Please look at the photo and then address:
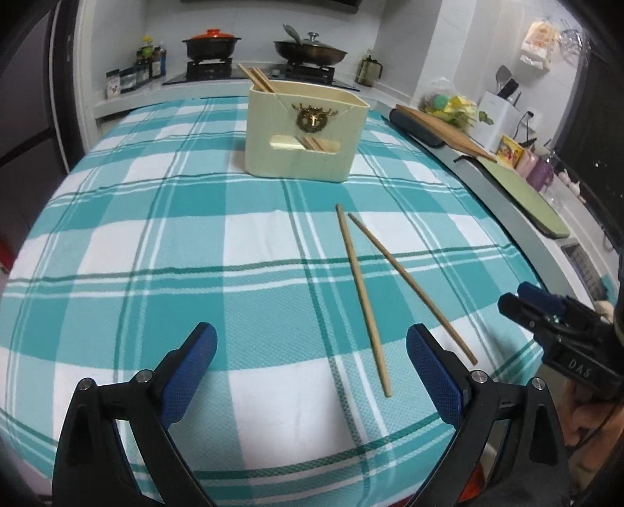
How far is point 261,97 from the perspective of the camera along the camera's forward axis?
0.236 m

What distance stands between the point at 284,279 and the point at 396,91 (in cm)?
113.3

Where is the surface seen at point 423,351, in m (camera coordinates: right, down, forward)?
(0.050, 0.041, 0.092)

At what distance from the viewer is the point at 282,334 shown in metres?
0.180

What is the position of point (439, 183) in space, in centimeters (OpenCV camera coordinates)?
(27.0, -15.5, 43.4)

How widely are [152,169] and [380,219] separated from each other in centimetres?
35.0

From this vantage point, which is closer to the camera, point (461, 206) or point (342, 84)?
point (461, 206)

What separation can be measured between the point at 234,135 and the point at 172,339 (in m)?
0.392

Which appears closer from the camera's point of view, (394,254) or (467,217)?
(394,254)

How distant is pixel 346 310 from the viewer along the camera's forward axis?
20.6cm

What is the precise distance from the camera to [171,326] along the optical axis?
0.540 ft

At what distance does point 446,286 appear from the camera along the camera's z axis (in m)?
0.248

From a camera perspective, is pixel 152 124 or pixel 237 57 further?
pixel 237 57

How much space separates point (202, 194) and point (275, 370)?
22.8 cm

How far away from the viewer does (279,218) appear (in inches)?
10.60

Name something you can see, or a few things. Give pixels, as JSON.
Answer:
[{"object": "packets", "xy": [511, 152]}, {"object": "bag", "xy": [539, 39]}]

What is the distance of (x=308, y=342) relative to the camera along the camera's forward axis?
180mm

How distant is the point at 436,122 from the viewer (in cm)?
59.7
